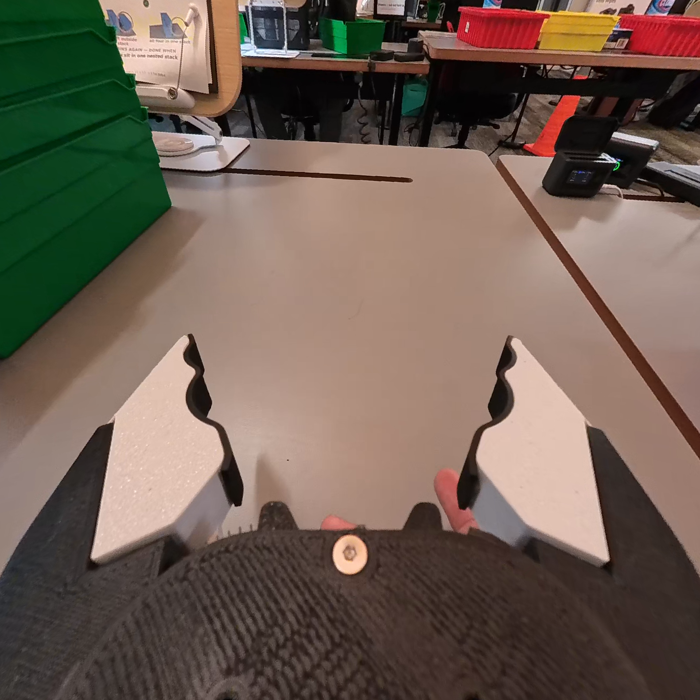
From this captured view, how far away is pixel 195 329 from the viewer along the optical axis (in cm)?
25.4

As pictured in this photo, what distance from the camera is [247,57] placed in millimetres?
1264

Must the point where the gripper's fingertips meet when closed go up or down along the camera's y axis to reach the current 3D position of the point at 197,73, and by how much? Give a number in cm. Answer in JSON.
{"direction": "up", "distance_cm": 32.4}

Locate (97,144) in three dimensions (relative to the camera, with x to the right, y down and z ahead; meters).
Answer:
(-0.240, -0.195, 0.279)

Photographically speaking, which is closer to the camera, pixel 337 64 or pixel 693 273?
pixel 693 273

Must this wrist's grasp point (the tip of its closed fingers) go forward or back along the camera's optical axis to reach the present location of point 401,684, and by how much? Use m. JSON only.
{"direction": "back", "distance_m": 0.115}

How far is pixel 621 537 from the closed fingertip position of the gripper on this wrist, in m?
0.12

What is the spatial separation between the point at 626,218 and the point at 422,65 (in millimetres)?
1330

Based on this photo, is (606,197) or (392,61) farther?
(392,61)

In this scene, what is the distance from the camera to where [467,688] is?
0.04 m

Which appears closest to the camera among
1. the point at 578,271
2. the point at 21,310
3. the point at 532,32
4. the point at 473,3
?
the point at 21,310

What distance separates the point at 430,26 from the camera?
2.61 meters

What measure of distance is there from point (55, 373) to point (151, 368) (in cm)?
6.9

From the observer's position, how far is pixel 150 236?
34.6 centimetres

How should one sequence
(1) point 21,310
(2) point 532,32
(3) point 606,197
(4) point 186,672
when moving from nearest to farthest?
(4) point 186,672 → (1) point 21,310 → (3) point 606,197 → (2) point 532,32

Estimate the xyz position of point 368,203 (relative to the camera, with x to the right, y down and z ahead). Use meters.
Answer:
(0.026, -0.209, 0.418)

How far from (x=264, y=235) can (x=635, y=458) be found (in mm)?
393

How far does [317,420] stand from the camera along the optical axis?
0.667ft

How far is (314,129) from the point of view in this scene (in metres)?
2.11

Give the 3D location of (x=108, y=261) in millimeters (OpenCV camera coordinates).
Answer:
(-252, -93, 307)

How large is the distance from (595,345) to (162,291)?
1.311ft

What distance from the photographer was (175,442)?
2.89 inches

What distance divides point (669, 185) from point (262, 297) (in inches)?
26.35

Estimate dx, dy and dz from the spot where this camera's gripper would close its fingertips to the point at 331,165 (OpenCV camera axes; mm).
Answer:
(-31, -302, 352)

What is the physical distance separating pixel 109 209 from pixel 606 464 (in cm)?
42.2

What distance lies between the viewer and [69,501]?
0.199ft

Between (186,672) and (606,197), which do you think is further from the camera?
(606,197)
